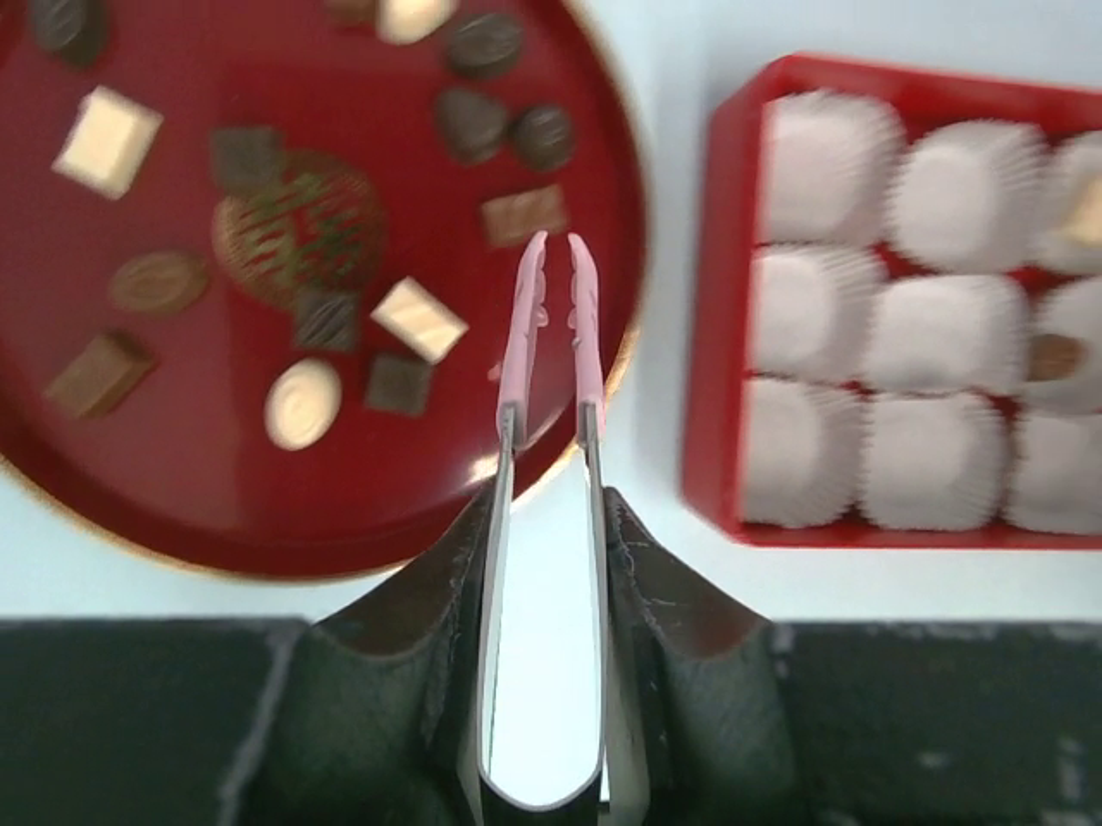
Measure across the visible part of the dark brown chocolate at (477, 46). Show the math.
Actual size ≈ 3.2 cm
Opposite edges: (446, 46), (522, 46)
Size in the image = 522 - 446 = 76 px
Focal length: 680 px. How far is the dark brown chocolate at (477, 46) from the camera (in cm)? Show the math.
Depth = focal length · actual size / size in the image = 680 · 3.2 / 76 = 28.6 cm
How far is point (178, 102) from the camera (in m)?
0.281
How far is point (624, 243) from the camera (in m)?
0.305
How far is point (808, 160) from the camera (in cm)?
31.7
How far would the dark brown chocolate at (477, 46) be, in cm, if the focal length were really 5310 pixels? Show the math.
Depth = focal length · actual size / size in the image = 5310 · 3.2 / 76 = 223.6 cm
